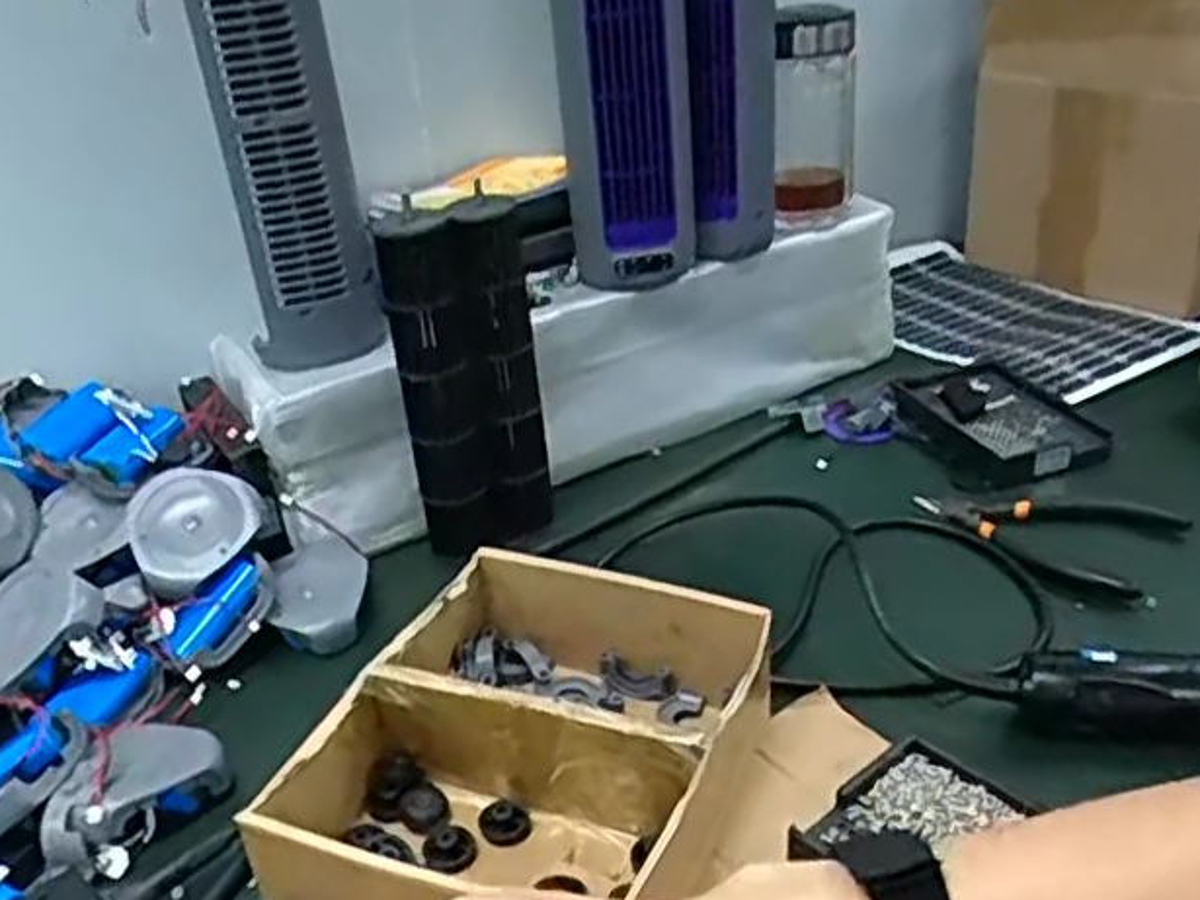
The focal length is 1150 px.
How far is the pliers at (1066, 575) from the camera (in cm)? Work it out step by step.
Edge pixels: (914, 498), (1191, 525)
True size parallel to the image plane ≈ 17.8 cm
Size in the image = √((1191 - 914)² + (525 - 498)²) = 278 px
Depth = focal length · true size / size in the image = 1150 · 17.8 / 278 = 73.6 cm
